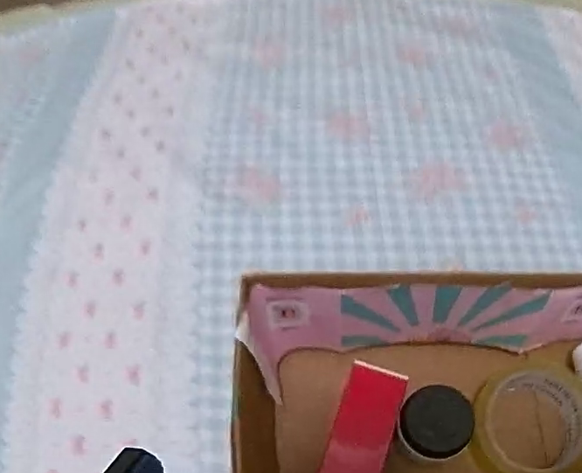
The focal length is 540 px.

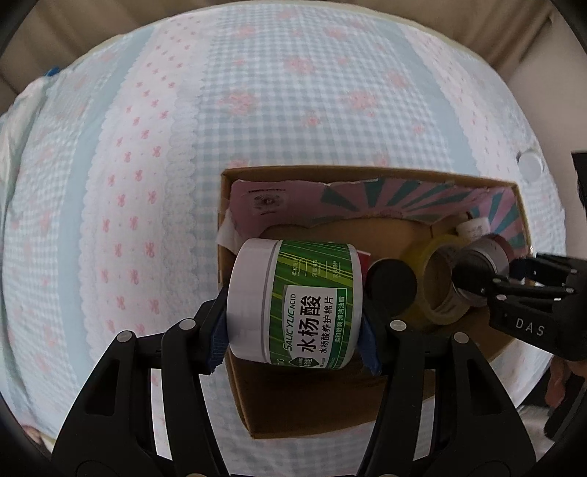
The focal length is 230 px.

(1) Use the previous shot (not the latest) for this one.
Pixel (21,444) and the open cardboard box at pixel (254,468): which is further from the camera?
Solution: My answer is pixel (21,444).
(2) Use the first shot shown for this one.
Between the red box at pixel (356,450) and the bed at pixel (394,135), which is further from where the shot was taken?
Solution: That would be the bed.
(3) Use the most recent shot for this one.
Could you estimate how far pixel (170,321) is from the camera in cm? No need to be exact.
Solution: Its depth is about 17 centimetres.
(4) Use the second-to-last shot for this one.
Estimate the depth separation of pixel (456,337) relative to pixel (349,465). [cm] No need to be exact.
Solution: It's 5 centimetres farther away.
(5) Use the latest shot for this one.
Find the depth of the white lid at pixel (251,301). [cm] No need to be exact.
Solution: 9 centimetres from the camera.
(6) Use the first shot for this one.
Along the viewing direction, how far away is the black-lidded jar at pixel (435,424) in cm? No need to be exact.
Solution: It's 34 centimetres away.
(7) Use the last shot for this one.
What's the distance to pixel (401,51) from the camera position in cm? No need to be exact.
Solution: Depth: 30 centimetres.
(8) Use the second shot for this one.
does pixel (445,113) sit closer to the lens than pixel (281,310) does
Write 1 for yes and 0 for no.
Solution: 0
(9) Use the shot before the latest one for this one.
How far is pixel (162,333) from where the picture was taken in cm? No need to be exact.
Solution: Around 43 centimetres.
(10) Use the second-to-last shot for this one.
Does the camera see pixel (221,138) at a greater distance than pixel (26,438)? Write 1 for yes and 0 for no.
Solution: 1
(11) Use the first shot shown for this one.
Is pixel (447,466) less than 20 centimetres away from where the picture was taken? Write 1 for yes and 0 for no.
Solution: 0
